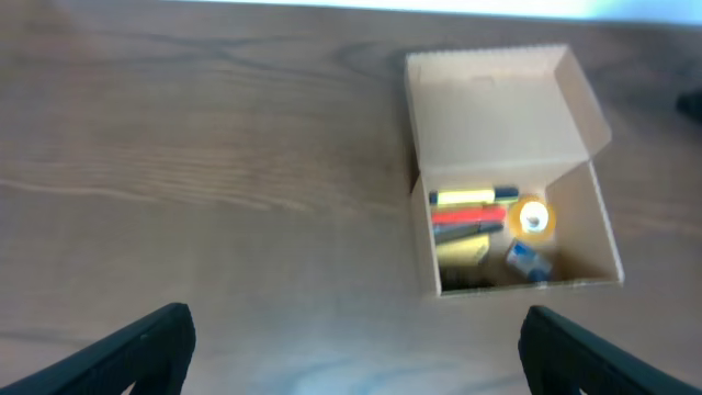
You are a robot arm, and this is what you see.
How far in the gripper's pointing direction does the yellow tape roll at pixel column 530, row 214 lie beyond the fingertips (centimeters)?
About 33.8 cm.
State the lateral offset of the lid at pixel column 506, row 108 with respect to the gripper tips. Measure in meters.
That's 0.185 m to the right.
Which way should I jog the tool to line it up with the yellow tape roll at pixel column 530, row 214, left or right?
Right, that's it.
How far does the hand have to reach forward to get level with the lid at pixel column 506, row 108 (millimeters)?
Roughly 365 mm.
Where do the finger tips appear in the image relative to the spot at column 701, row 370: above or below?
In the image, the finger tips are above the spot at column 701, row 370.
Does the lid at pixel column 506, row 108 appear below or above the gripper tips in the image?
The lid at pixel column 506, row 108 appears above the gripper tips in the image.
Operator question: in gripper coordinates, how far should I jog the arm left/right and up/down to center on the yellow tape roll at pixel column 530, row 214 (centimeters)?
The gripper should go 23.1 cm to the right and 15.2 cm down.
